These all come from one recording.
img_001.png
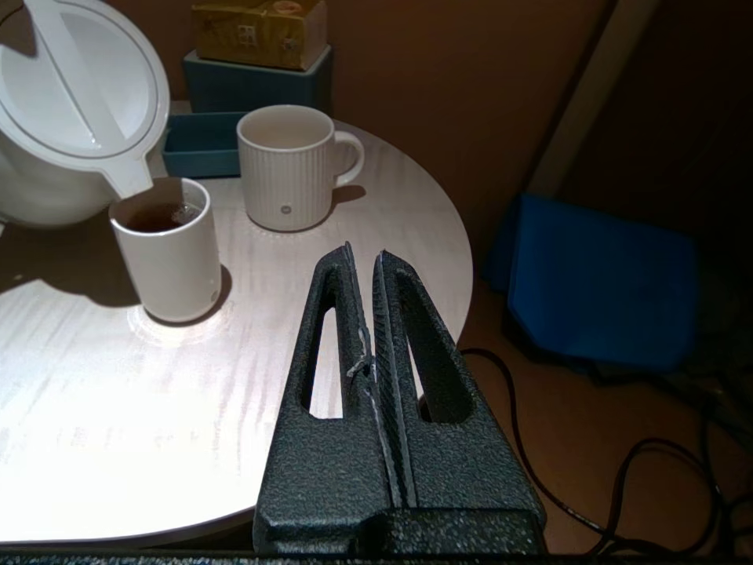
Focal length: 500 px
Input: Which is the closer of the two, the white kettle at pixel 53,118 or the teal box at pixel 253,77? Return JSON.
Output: {"answer": "white kettle"}
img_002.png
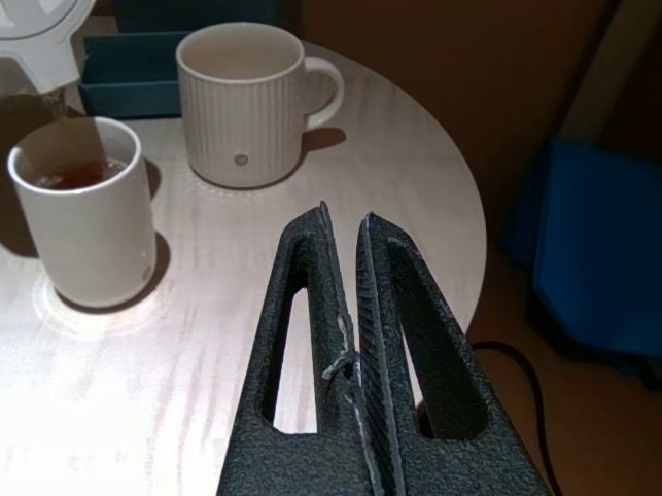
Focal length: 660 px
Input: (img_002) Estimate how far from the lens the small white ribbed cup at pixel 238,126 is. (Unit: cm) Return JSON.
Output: {"answer_cm": 46}
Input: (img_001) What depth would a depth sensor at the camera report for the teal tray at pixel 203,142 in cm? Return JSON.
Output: {"answer_cm": 59}
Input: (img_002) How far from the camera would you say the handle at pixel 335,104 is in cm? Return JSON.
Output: {"answer_cm": 50}
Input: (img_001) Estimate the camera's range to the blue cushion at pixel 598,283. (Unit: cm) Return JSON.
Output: {"answer_cm": 71}
